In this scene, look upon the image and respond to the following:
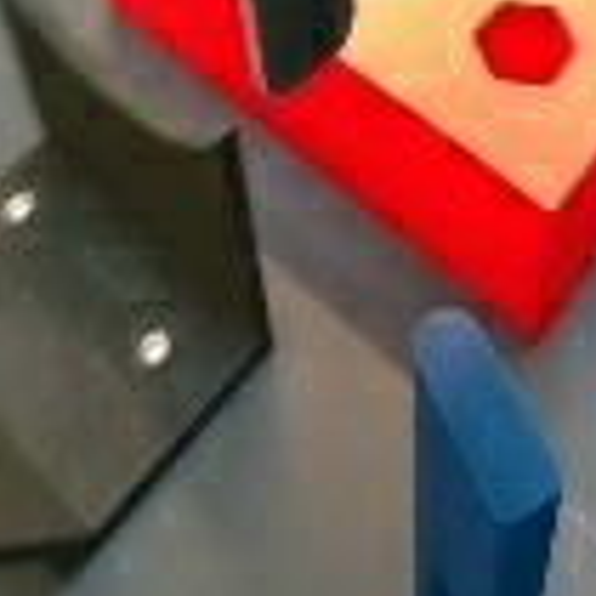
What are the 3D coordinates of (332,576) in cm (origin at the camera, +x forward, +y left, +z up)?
(26.6, -1.0, -6.3)

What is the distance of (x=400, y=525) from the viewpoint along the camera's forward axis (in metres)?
0.271

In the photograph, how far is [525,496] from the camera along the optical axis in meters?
0.158

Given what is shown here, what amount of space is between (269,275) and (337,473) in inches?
2.70

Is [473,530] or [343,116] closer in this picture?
[473,530]

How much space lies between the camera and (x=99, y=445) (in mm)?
291

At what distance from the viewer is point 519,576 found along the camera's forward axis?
0.170 meters

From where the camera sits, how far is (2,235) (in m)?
0.342

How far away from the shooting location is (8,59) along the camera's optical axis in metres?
0.402

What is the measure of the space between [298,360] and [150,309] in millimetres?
53

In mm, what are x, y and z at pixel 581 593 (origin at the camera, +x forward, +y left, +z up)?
(252, -84, -66)

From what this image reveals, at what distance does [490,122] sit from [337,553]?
11.3 cm

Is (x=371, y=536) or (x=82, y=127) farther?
(x=82, y=127)

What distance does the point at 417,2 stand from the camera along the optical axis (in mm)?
313

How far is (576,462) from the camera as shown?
27.4 cm

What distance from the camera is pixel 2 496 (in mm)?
268

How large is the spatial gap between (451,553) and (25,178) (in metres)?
0.224

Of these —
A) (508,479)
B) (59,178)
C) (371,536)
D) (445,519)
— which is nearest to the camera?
(508,479)

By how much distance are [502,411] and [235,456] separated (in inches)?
5.45

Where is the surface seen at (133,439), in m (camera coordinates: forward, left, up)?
(0.291, 0.052, -0.034)

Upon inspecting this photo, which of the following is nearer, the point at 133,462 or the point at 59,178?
the point at 133,462

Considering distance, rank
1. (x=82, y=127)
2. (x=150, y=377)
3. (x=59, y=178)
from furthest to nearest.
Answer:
(x=59, y=178), (x=82, y=127), (x=150, y=377)

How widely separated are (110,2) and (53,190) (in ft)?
0.297
